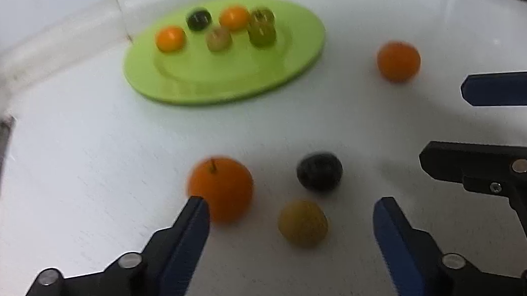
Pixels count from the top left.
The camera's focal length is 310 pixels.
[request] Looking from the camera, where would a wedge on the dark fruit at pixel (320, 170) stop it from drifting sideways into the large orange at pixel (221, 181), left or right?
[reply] left
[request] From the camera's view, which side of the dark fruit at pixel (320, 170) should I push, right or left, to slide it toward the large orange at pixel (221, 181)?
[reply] right
